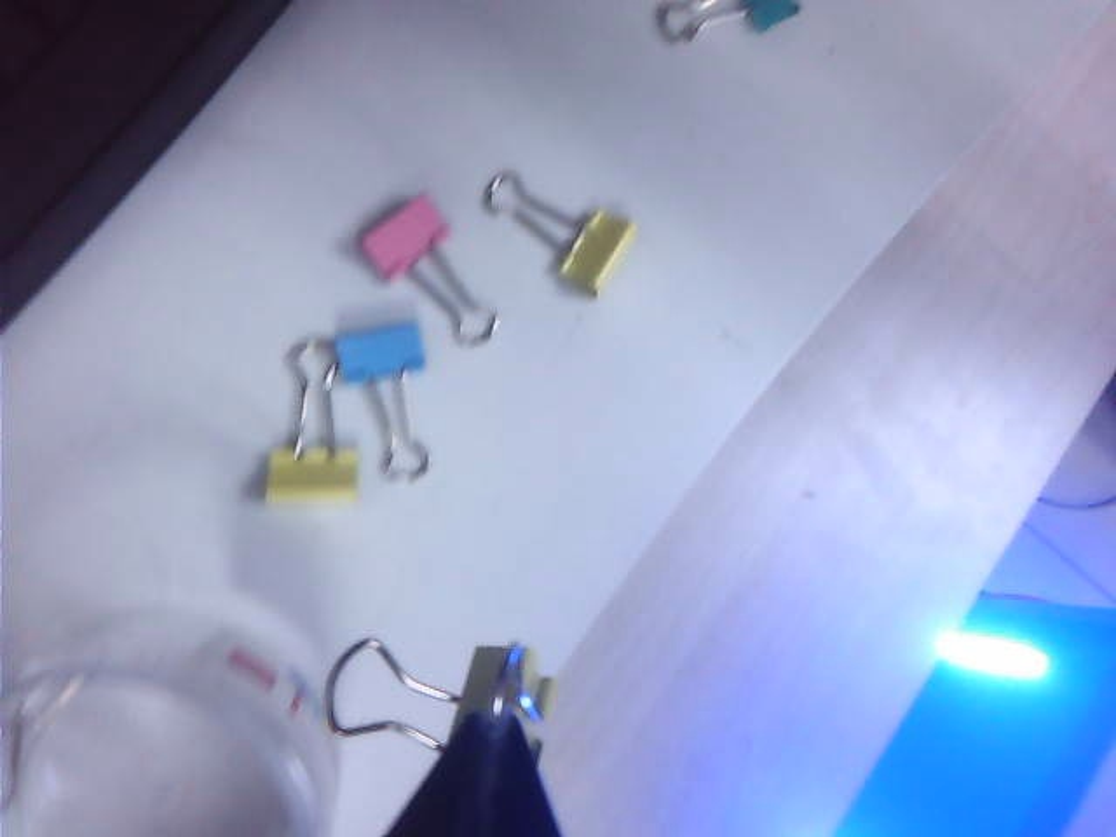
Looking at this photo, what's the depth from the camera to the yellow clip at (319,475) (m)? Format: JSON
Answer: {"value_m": 0.238}
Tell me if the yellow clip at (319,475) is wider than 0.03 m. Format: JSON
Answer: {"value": false}
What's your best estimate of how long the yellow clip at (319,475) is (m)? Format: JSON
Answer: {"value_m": 0.025}
